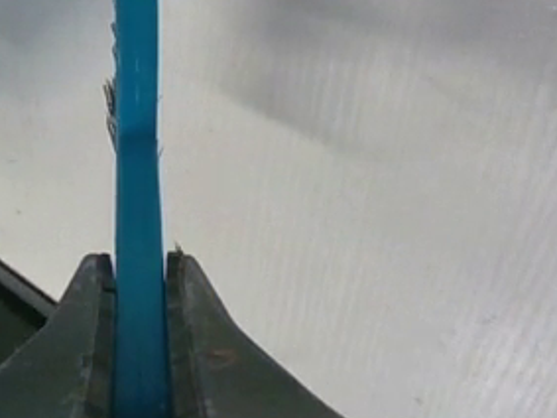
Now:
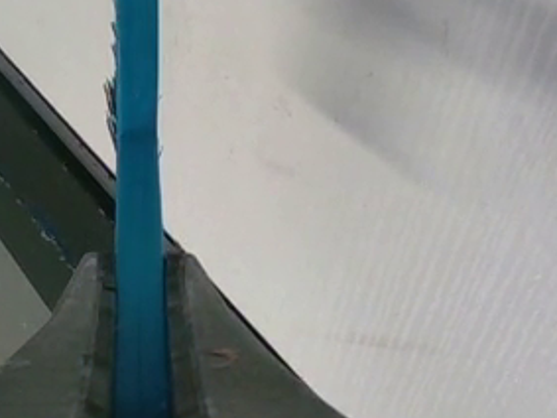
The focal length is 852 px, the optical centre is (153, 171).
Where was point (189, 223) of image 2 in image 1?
hidden
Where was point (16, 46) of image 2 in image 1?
out of view
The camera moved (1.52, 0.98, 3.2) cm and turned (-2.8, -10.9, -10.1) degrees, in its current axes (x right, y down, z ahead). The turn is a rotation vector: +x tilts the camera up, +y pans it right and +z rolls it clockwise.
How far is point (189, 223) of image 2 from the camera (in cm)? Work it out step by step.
Match in image 1: hidden, so can't triangulate
Depth ≈ 39.6 cm
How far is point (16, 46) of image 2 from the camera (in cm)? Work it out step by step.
Match in image 1: out of view, so can't triangulate
Depth ≈ 51.4 cm
